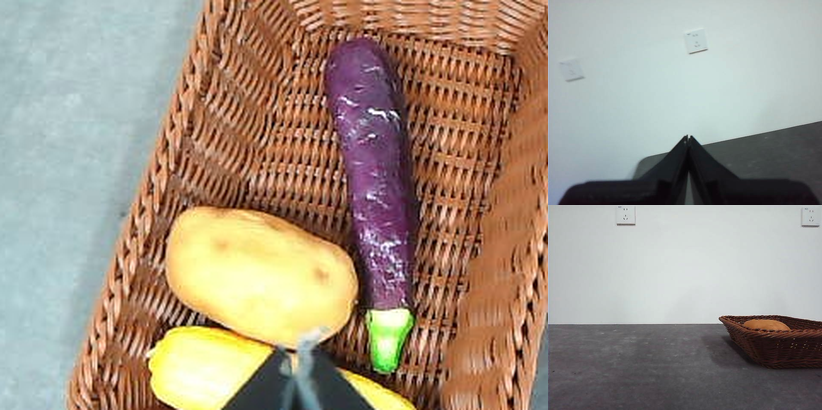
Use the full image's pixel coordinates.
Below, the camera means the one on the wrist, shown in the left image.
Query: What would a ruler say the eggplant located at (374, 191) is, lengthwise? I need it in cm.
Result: 16 centimeters
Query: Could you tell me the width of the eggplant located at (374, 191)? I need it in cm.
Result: 3 centimeters
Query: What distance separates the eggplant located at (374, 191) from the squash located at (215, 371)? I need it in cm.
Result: 11 centimeters
